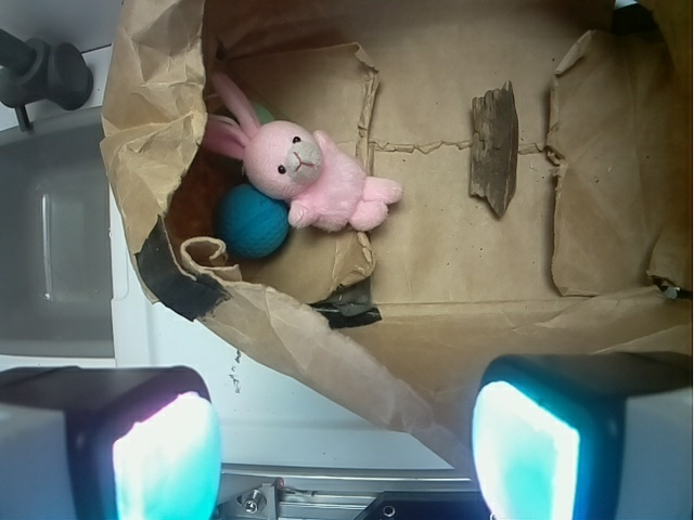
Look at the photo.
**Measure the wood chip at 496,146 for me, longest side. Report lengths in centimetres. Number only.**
6.5

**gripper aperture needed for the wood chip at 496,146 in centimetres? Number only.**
2.4

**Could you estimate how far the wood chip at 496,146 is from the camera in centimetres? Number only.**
18.9

